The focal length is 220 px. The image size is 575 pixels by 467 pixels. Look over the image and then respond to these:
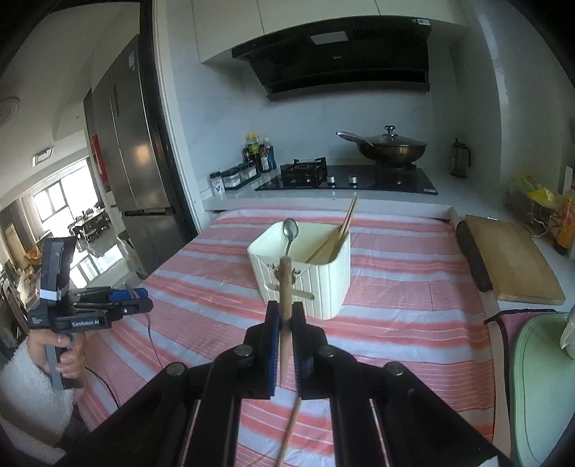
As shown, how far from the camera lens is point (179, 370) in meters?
0.06

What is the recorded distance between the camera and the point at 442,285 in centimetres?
36.4

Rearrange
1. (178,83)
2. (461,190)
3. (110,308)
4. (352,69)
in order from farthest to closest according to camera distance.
(352,69)
(178,83)
(461,190)
(110,308)

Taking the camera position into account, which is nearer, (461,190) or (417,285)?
(417,285)

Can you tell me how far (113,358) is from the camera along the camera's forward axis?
1.084 feet

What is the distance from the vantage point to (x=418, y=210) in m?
0.61

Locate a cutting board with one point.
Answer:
[510,259]

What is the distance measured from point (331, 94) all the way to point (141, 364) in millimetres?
1380

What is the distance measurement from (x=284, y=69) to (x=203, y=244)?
0.95 metres

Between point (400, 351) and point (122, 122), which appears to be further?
point (122, 122)

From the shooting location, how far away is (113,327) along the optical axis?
0.41 m

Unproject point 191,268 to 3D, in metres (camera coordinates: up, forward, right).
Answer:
(-0.058, 0.593, -0.267)

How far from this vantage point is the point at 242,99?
112.8 cm

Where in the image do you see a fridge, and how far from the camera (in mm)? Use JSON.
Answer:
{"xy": [133, 172], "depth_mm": 1048}

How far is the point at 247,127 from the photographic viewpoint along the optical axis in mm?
1235

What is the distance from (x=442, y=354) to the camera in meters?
0.25

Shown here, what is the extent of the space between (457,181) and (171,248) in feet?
5.21

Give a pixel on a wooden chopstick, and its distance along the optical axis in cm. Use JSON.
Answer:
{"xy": [285, 284], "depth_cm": 12.7}

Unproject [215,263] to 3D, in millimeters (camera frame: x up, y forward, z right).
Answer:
(-42, 598, -193)

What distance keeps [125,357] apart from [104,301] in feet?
0.72
